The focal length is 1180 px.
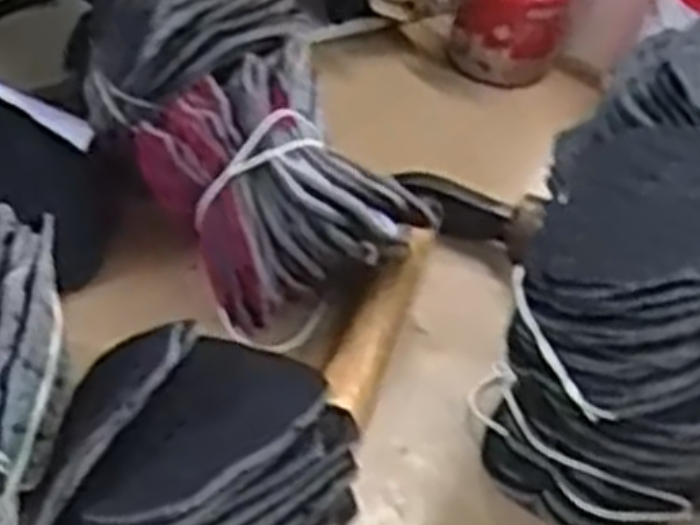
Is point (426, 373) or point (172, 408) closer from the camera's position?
point (172, 408)

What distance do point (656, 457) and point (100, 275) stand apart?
265 millimetres

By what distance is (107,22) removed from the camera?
22.00 inches

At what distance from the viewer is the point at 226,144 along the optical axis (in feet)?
1.681

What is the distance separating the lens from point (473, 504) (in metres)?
0.504

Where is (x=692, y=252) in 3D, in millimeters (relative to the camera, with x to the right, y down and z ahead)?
(118, -3, 423)

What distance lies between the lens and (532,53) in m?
0.692

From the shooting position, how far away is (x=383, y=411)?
535 mm

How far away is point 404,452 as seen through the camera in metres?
0.520

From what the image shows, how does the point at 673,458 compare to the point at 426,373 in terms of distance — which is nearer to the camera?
the point at 673,458

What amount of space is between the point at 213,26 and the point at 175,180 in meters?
0.077

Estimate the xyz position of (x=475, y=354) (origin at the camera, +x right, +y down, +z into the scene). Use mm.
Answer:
(59, 44, 572)

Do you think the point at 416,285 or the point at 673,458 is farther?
the point at 416,285

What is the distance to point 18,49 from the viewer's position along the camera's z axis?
0.704 metres

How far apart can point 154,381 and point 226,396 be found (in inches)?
1.29

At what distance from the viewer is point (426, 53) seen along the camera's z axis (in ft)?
2.459

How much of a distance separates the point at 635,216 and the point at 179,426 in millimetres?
189

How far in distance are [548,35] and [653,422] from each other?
30.0 cm

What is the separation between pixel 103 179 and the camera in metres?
0.580

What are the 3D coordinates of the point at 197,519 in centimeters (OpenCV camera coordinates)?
(-5.3, 8.8, 39.8)

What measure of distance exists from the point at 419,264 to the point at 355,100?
11.7 centimetres
